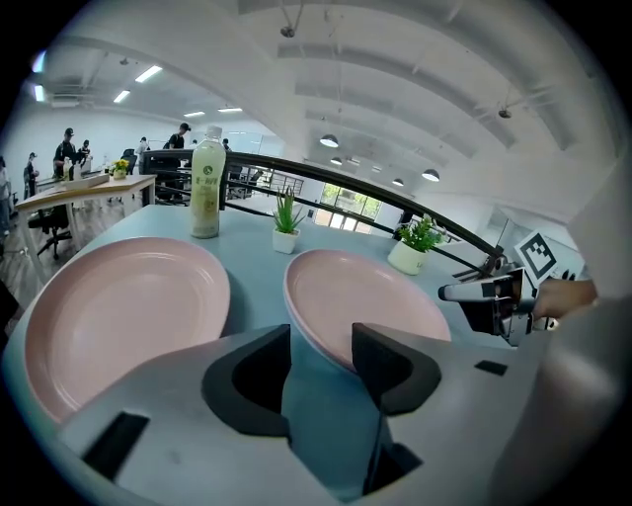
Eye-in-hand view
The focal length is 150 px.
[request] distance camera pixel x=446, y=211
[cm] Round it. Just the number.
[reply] 415
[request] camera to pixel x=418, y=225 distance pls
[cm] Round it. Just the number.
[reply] 40
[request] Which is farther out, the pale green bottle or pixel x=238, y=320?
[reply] pale green bottle
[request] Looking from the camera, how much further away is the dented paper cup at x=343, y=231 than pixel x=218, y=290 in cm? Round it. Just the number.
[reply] not in view
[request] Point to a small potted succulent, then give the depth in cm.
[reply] x=287, y=226, 29 centimeters
